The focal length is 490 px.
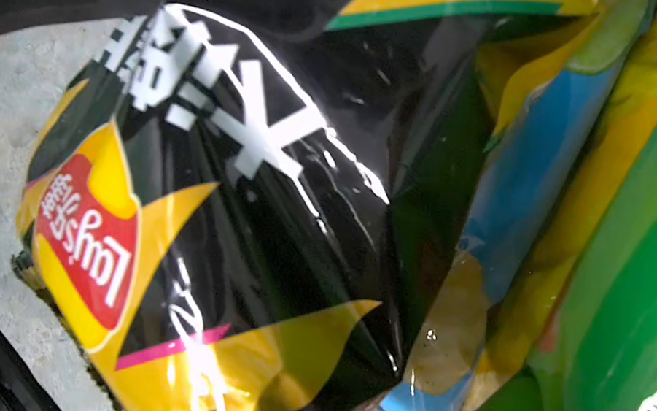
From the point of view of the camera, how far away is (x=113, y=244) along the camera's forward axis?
12.4cm

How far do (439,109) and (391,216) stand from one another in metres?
0.024

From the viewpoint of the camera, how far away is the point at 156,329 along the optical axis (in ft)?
0.370

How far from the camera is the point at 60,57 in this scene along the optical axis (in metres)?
0.333

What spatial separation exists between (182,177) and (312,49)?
0.039m

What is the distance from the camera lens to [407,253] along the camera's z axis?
11.0cm

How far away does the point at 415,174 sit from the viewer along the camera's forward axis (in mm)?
105

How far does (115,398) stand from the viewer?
123mm

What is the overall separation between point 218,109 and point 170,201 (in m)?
0.022

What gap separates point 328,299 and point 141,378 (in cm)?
4.6

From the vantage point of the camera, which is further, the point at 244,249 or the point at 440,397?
the point at 440,397

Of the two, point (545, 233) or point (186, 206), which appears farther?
point (545, 233)

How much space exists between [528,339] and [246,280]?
0.102 meters

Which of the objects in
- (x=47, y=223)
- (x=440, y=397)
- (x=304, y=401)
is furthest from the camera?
(x=440, y=397)

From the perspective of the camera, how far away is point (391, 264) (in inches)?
4.26

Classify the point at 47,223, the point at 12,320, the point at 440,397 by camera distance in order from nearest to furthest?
the point at 47,223 < the point at 440,397 < the point at 12,320

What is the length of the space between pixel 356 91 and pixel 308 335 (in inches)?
1.96

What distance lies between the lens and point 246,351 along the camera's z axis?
0.341 ft

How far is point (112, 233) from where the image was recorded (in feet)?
0.407

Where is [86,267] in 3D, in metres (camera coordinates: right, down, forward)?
(-0.058, 0.015, 0.128)

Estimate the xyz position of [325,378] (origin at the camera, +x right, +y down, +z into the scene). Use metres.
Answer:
(0.000, 0.036, 0.107)

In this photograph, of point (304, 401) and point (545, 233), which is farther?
point (545, 233)

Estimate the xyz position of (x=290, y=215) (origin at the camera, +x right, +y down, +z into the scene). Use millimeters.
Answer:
(-8, 2, 110)
